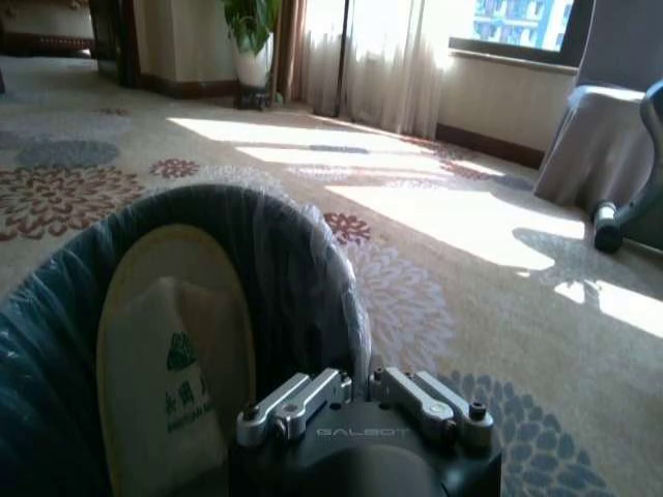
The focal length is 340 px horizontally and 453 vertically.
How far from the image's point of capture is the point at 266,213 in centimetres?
22.5

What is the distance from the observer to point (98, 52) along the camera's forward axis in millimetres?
2860

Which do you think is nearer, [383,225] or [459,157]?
[383,225]

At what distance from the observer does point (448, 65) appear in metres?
2.41

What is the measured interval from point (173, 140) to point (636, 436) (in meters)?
1.95

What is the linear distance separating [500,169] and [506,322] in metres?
1.44

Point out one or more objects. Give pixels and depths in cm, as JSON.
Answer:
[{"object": "trash bin", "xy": [299, 238], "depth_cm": 21.4}]

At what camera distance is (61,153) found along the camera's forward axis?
1.45 metres

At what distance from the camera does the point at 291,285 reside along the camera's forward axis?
0.22 meters

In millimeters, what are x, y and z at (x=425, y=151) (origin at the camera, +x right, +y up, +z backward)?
(581, 502, -2171)

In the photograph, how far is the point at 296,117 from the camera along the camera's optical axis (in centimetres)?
254.0

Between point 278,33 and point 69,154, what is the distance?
1.74m

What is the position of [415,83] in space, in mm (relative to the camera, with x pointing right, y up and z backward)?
(596, 952, -2479)

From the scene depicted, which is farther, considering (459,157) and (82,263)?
(459,157)

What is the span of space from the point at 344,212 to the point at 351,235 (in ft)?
0.51

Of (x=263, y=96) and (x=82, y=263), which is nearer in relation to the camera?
(x=82, y=263)

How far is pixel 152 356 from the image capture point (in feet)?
0.67

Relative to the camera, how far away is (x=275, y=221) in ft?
0.73
